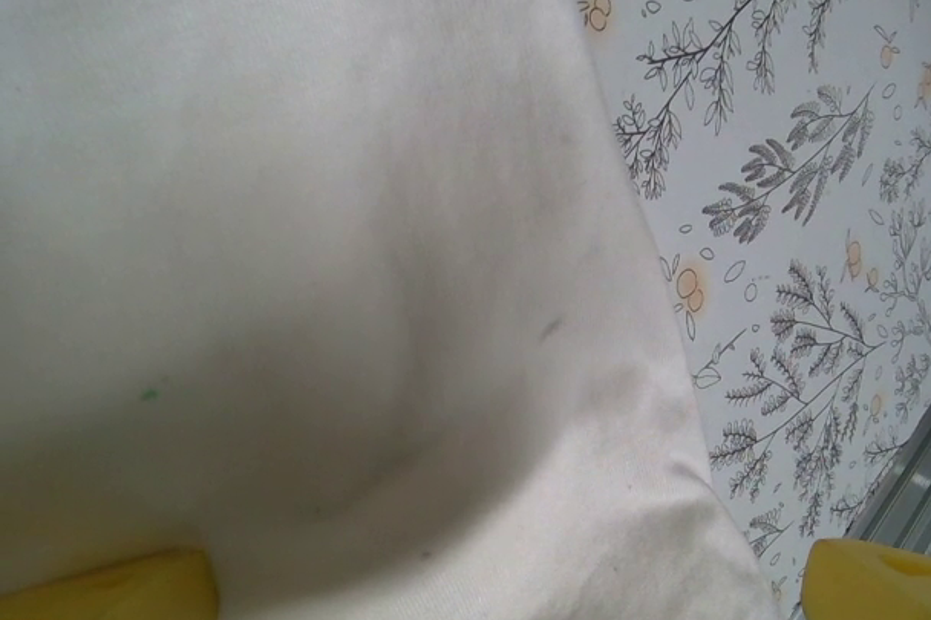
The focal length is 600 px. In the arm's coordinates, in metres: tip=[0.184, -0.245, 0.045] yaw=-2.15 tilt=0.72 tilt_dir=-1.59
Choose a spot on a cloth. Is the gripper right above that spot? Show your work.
Cloth: pixel (339, 328)
Spot straight below the gripper: (428, 524)
Offset right in the picture ≈ -0.015 m
Offset up in the picture ≈ 0.038 m
Picture right, in the arm's axes = (cos(yaw), sin(yaw)) = (cos(-2.15), sin(-2.15)) = (-0.547, -0.837)
Picture up, in the arm's axes = (-sin(yaw), cos(yaw)) = (0.837, -0.547)
Move = offset right × picture right + offset up × picture up = -0.015 × (-0.547, -0.837) + 0.038 × (0.837, -0.547) = (0.040, -0.008) m
Target = tip + move = (0.184, -0.245) + (0.040, -0.008) = (0.224, -0.253) m
Distance to move = √(0.040² + (-0.008)²) = 0.041 m
Lined up (within 0.02 m)? 0.041 ≥ 0.02, so no
